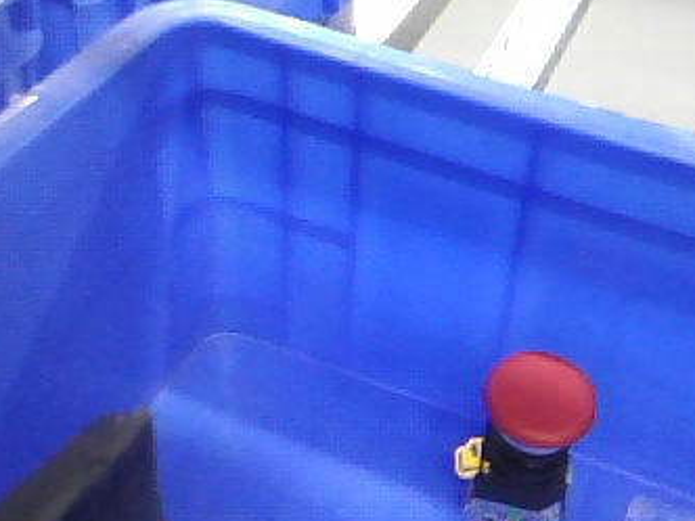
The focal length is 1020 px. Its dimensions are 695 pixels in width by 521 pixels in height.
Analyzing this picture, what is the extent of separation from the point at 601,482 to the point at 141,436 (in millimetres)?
319

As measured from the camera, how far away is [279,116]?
36.2 cm

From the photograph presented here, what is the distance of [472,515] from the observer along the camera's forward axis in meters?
0.38

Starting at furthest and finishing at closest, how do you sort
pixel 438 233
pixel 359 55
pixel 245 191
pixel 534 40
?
1. pixel 534 40
2. pixel 245 191
3. pixel 438 233
4. pixel 359 55

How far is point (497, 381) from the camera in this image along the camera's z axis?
13.60 inches

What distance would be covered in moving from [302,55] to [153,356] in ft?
0.47

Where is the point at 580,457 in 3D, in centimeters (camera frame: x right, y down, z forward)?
(9.3, 7.8, 40.8)

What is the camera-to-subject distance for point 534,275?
1.179 ft

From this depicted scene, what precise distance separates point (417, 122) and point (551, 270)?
0.234 feet

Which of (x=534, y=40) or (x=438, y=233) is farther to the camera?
(x=534, y=40)

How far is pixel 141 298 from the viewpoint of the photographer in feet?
1.28

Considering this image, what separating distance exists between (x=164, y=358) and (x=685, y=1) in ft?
1.94

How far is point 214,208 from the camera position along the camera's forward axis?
0.40m

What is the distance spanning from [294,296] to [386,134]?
0.10 metres

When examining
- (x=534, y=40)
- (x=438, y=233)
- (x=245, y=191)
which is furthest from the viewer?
(x=534, y=40)

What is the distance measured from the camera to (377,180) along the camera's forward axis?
0.36 meters

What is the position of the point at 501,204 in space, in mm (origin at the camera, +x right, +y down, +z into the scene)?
(52, -19, 345)

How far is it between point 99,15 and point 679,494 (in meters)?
0.30

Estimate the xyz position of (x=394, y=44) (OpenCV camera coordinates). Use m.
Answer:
(0.029, -0.135, 0.635)

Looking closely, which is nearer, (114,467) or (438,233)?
(114,467)

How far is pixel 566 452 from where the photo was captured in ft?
1.16

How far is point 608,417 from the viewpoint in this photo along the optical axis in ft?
1.28

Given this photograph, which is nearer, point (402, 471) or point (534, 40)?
point (402, 471)
